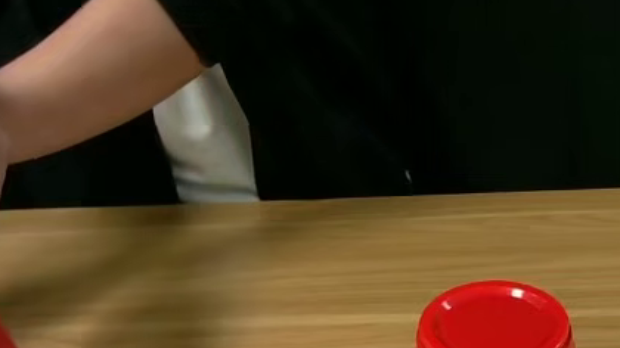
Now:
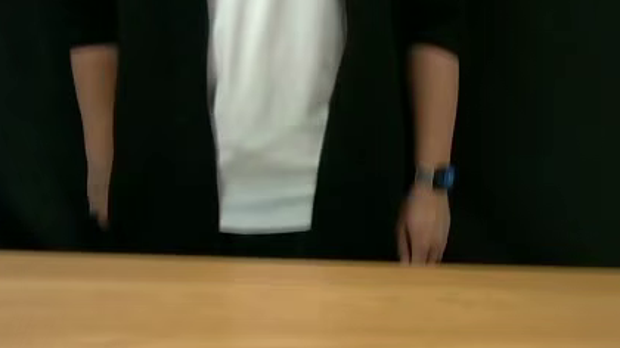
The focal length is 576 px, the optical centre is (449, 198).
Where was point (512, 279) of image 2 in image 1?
[610, 195]
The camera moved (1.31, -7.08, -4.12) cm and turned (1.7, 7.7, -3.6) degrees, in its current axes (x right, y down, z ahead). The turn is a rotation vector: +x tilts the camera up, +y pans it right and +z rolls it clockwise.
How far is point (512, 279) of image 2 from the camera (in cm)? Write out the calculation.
Match in image 1: (610, 195)
Lens distortion: small
With the camera's turn undone = (610, 195) rotated by (-1.7, -7.7, 3.6) degrees = (529, 219)
Shift in y = 219 − 279 = -60 px
Pixels from centre = 219 − 198 = 21 px
Depth = (focal length × move down − pixels from centre × move ahead) ÷ shift = (576 × (-7.08) − 21 × (-4.12)) ÷ (-60) = (-4078.08 − (-86.52)) ÷ (-60) = -3991.56 ÷ (-60) = 66.5 cm
